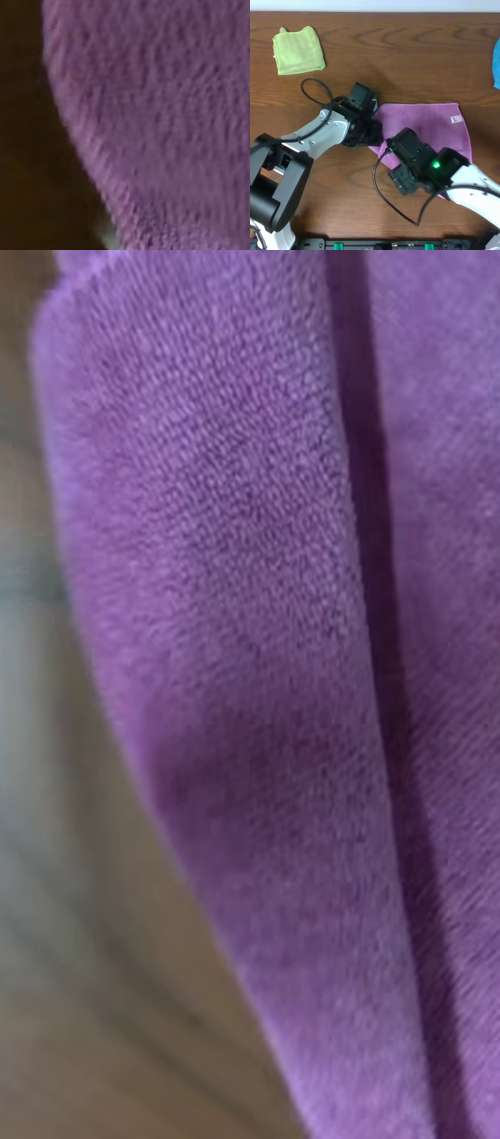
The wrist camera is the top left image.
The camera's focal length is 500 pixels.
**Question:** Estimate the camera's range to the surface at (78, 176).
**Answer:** roughly 0.090 m

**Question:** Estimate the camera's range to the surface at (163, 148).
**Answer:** roughly 0.088 m

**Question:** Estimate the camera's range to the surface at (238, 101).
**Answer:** roughly 0.086 m

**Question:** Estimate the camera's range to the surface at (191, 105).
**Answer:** roughly 0.086 m

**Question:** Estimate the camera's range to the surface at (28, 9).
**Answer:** roughly 0.082 m

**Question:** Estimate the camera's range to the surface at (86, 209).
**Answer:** roughly 0.091 m

